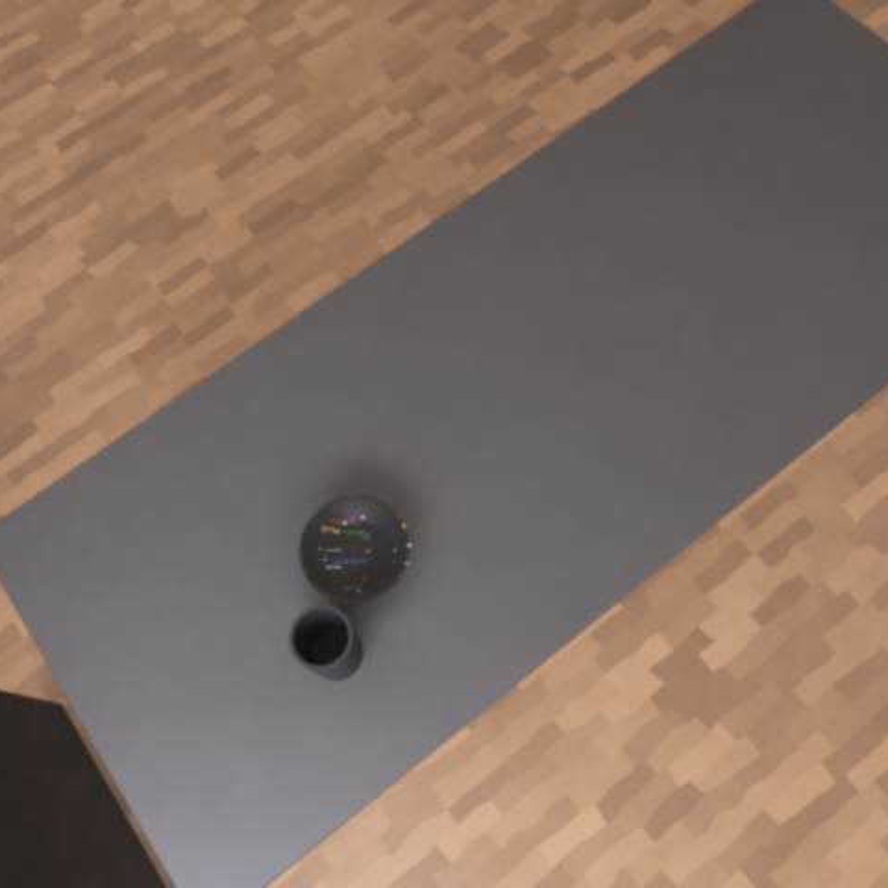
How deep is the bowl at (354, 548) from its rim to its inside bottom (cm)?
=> 3
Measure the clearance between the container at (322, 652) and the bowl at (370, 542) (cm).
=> 2
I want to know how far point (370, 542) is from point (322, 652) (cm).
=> 14
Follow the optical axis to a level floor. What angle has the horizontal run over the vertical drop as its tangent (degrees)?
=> 22
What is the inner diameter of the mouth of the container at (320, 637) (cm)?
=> 6
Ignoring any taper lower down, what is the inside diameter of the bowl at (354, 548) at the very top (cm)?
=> 12
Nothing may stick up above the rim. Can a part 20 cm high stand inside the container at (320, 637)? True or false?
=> False.
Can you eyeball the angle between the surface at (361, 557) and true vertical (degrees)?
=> 90
